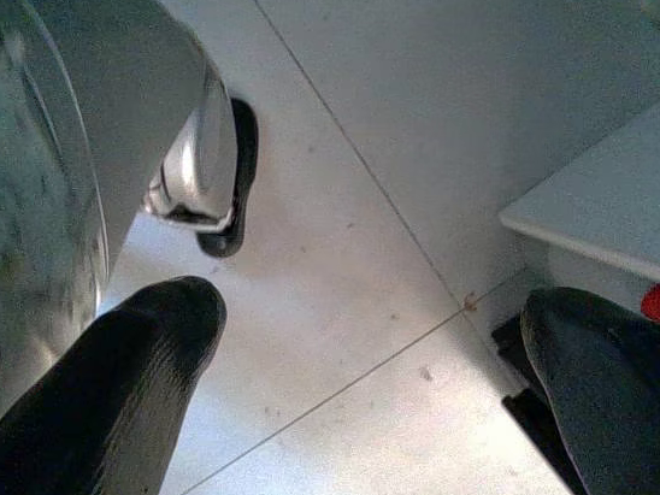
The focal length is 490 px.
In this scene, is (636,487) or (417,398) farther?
(417,398)

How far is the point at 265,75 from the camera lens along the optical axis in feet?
1.958

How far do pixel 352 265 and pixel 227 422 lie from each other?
0.931 ft

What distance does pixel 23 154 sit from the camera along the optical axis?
3.84 inches

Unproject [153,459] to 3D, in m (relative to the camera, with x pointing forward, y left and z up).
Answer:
(0.072, 0.026, -0.032)

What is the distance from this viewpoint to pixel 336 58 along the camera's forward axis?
23.67 inches

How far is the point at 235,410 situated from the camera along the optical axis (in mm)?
674

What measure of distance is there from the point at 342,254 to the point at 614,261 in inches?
12.63

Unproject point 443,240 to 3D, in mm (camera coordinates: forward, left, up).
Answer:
(647, -151, 9)

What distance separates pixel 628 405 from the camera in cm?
6.9

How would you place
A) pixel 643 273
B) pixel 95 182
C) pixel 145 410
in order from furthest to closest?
1. pixel 643 273
2. pixel 95 182
3. pixel 145 410

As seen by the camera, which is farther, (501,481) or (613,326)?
(501,481)

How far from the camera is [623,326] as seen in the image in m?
0.074

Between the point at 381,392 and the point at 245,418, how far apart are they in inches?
7.61

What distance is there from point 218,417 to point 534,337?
64.9cm

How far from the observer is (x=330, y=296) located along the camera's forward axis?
2.090 feet

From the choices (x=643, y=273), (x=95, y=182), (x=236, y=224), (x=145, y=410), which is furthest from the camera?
(x=236, y=224)

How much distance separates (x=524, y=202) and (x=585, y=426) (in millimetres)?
546

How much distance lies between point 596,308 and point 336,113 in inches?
22.20

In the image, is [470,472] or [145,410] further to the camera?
[470,472]

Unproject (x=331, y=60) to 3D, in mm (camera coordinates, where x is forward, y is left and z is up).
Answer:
(601, -2, 231)

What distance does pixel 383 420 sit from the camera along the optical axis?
0.669m

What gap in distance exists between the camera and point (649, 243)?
1.183ft
